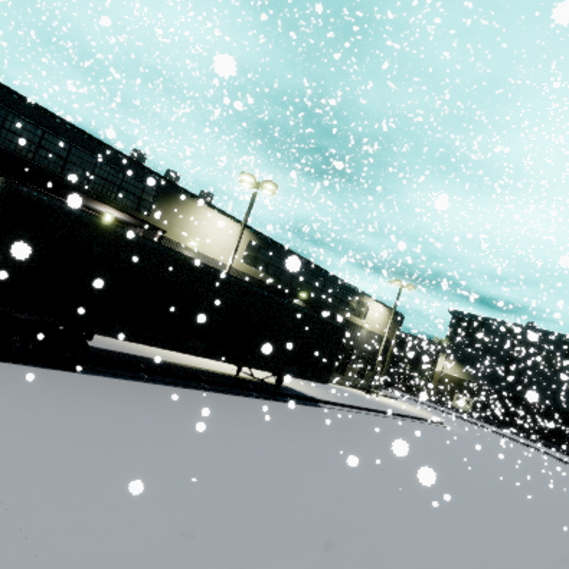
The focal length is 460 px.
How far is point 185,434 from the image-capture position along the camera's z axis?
9629 millimetres

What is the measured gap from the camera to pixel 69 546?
4495mm

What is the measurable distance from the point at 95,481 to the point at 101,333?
6.50 metres

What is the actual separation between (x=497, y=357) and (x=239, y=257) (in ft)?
198

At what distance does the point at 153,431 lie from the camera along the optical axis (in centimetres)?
909

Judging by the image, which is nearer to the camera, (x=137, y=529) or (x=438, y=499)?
(x=137, y=529)

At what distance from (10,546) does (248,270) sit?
81.2ft

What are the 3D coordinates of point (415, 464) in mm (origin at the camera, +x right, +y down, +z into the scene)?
(4272, 5897, 15216)

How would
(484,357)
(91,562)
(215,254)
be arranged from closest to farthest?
(91,562) < (215,254) < (484,357)

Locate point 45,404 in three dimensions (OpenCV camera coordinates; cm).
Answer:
(-444, 222, 846)

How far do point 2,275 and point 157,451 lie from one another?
4.63 meters

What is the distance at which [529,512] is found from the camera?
13918mm

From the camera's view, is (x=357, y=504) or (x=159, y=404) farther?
(x=159, y=404)

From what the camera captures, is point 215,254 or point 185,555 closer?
point 185,555

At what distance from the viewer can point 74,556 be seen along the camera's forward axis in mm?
4372

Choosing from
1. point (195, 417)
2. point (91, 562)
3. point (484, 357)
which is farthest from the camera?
point (484, 357)

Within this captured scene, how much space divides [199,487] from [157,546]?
2.06 meters

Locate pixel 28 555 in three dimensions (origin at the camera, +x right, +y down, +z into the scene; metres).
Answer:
(-2.34, 2.47, 4.17)

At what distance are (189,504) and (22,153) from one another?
17.3 m

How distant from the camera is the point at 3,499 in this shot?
491 cm

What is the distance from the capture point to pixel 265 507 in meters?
7.23

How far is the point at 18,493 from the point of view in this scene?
512 centimetres

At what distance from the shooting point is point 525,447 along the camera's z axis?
4328cm
